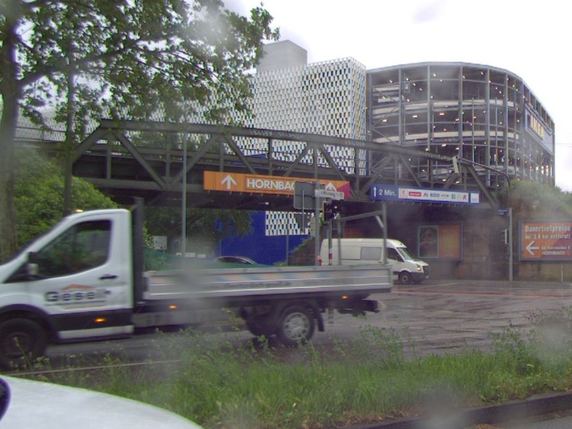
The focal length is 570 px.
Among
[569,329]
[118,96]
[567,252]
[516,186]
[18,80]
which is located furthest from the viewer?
[516,186]

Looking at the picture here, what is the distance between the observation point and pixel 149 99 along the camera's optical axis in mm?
16453

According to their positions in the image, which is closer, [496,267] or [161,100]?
[161,100]

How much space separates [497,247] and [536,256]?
9.70ft

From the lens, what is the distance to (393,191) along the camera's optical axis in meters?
37.3

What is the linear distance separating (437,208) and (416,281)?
3461cm

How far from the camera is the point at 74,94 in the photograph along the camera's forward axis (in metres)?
17.1

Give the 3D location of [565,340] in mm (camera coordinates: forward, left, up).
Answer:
(6471, -3449, -1501)

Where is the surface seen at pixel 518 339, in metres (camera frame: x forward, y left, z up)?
(5.66, -2.47, -1.28)

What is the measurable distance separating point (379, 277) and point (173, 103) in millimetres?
9831

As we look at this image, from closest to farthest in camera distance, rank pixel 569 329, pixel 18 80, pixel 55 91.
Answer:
pixel 569 329, pixel 18 80, pixel 55 91

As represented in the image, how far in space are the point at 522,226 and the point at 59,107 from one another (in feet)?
103

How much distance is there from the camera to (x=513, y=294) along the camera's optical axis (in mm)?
20425

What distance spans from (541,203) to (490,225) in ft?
13.2

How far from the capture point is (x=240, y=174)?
34.0 metres

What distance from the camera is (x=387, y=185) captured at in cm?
3708

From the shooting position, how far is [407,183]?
123 feet

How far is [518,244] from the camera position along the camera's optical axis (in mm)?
38404

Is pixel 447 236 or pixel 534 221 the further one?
pixel 447 236

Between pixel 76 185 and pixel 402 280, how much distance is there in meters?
21.1

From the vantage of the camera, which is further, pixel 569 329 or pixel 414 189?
pixel 414 189

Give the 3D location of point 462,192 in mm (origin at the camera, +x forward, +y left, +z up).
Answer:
(39131, -12645, 1571)

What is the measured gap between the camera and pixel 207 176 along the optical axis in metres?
33.3
